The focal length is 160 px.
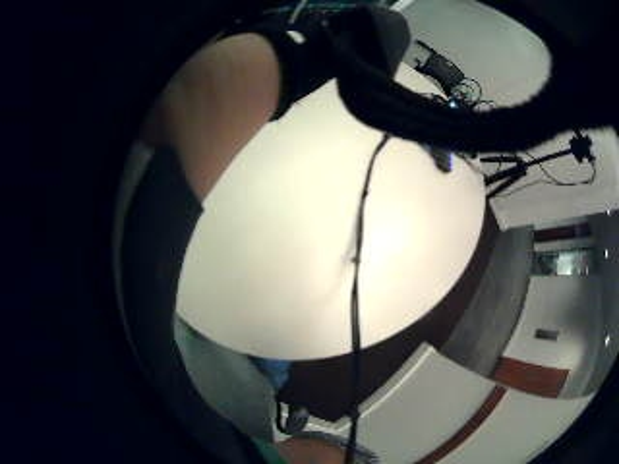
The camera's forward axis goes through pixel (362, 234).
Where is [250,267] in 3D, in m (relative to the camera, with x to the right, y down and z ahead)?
(-0.171, 0.052, 0.199)

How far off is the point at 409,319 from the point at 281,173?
364mm

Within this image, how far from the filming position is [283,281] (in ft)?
0.701

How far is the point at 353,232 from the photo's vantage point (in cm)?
25.8

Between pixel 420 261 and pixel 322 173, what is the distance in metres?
0.252

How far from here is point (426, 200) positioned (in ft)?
1.084

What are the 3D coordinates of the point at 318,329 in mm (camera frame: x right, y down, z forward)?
(-73, 157, 222)

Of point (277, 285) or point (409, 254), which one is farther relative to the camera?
point (409, 254)

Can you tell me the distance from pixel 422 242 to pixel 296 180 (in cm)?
26.4

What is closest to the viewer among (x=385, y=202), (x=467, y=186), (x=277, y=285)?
(x=277, y=285)

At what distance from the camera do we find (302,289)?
0.727 feet

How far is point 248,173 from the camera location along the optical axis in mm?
207

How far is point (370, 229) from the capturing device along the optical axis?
0.270 metres

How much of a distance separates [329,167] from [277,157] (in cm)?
9.6

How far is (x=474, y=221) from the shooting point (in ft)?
1.324

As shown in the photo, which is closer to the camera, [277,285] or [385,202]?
[277,285]

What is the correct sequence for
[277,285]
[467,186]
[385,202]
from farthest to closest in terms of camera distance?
[467,186] → [385,202] → [277,285]

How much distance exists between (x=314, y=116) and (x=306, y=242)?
265 millimetres

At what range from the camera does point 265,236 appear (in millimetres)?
211

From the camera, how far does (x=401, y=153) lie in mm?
331

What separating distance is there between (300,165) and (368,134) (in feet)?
0.543

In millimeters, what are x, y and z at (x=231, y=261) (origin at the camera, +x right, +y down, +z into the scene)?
(-201, 43, 185)

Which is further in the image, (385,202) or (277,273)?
(385,202)
